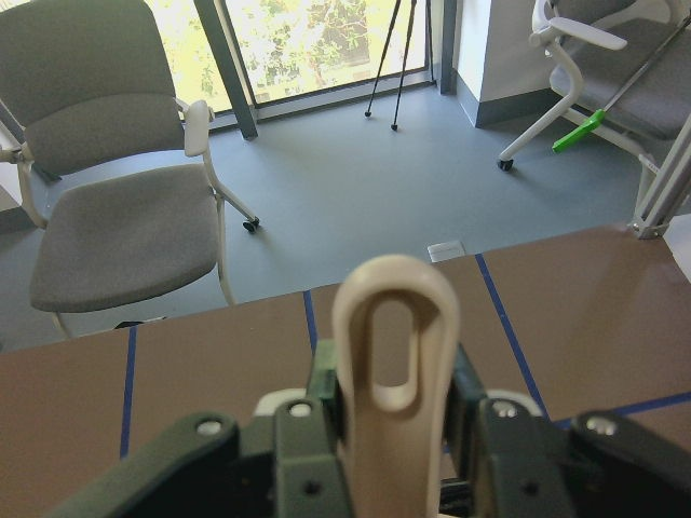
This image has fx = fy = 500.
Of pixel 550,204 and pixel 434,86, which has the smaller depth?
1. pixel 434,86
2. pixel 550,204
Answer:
2. pixel 550,204
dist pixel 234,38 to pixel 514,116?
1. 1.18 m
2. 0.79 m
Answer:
1. 1.18 m
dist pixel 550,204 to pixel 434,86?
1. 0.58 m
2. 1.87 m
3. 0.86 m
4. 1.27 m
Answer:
3. 0.86 m
